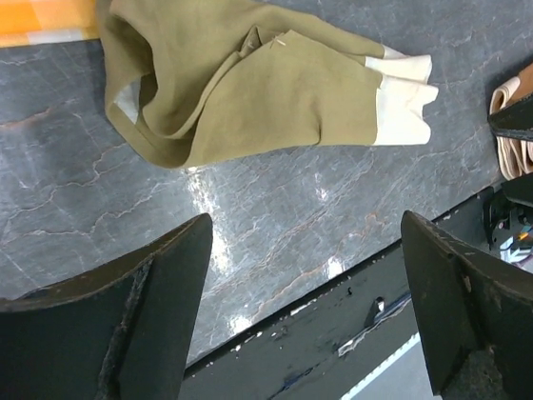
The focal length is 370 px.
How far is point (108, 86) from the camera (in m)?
0.19
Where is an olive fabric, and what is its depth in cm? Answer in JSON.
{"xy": [219, 75], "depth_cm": 22.9}
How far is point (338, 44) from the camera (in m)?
0.27
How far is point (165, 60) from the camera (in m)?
0.19
